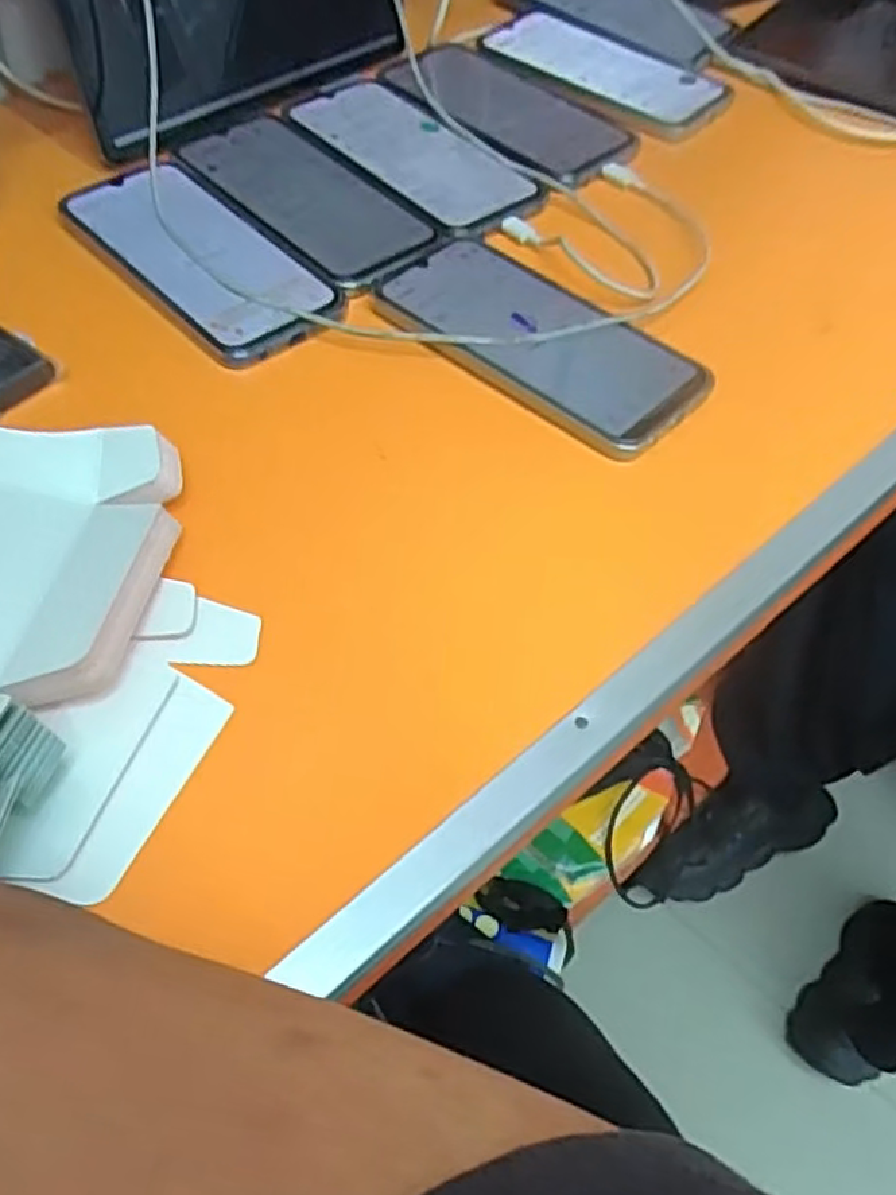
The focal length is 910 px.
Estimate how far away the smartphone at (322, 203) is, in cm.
53.0
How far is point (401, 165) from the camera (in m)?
0.561
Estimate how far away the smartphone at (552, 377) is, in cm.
47.0
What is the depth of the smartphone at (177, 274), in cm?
50.0
